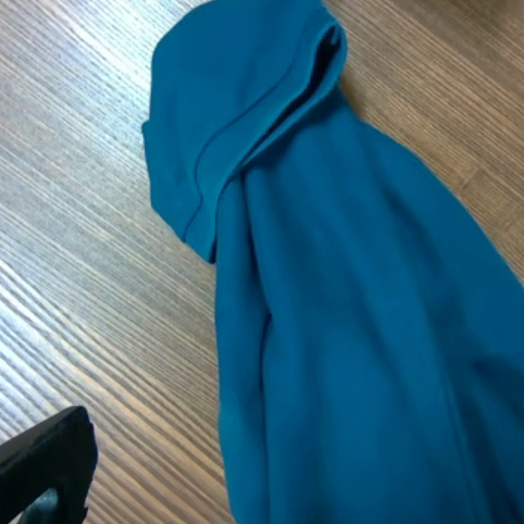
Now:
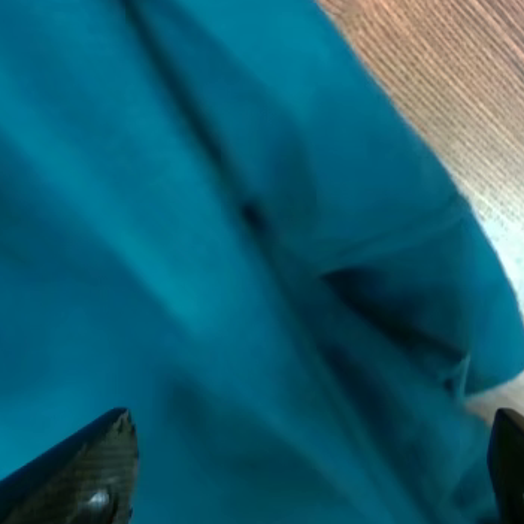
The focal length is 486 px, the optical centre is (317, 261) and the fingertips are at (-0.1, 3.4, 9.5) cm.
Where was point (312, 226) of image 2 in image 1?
[463, 339]
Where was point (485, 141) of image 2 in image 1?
out of view
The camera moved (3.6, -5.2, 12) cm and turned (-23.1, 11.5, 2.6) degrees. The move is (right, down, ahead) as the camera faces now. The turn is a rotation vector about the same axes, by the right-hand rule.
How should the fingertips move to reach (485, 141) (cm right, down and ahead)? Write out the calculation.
Same point in image 1: out of view, so can't triangulate
Depth by eye ≈ 18.7 cm
Right of the camera = (x - centre x) · depth / focal length = (485 - 317) · 18.7 / 486 = 6.5 cm
Down from the camera = (y - centre y) · depth / focal length = (141 - 261) · 18.7 / 486 = -4.6 cm
Offset = (right, down, depth) - fingertips = (6.5, -4.6, 18.7) - (-0.1, 3.4, 9.5) = (6.6, -8.0, 9.2) cm
Would closing now pinch that exact spot? no
